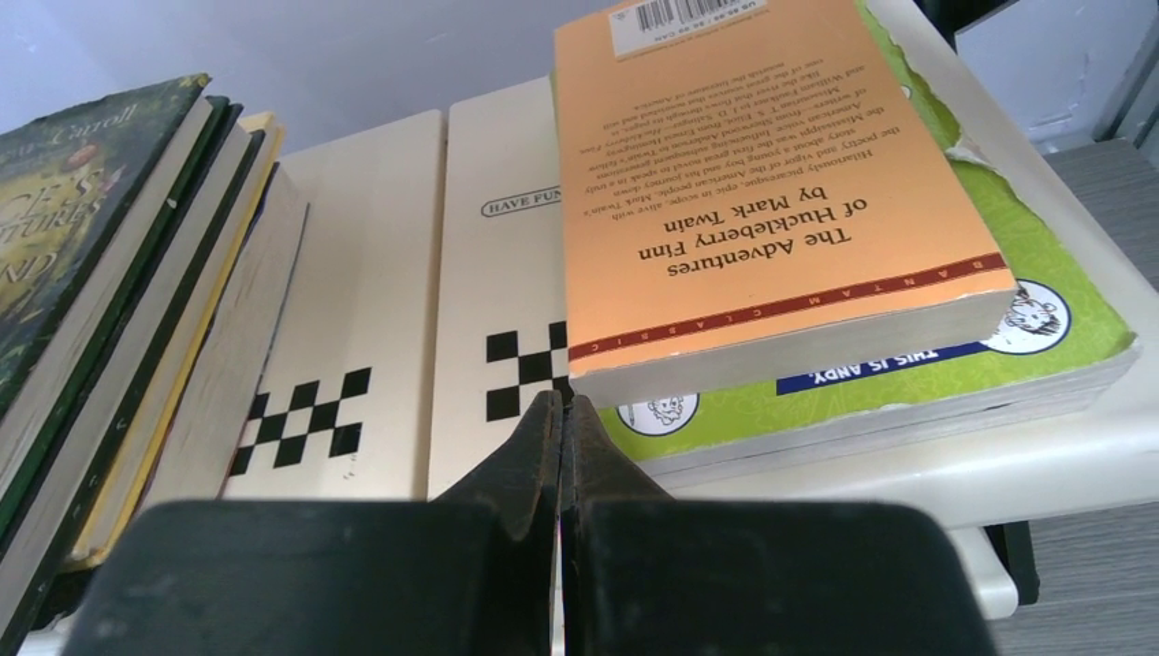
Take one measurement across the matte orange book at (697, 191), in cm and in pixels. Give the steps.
Actual size: about 10.4 cm
Edge pixels: (564, 213), (943, 153)
Size in the image = sqrt((943 - 564)^2 + (213 - 153)^2) = 384 px
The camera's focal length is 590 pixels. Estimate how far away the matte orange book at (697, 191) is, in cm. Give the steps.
Depth = focal length * actual size / size in the image = 590 * 10.4 / 384 = 16.0 cm
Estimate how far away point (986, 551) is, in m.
0.311
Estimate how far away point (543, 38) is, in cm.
41.4
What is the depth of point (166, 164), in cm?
22.0
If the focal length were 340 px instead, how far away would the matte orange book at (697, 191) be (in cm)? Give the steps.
Depth = focal length * actual size / size in the image = 340 * 10.4 / 384 = 9.2 cm
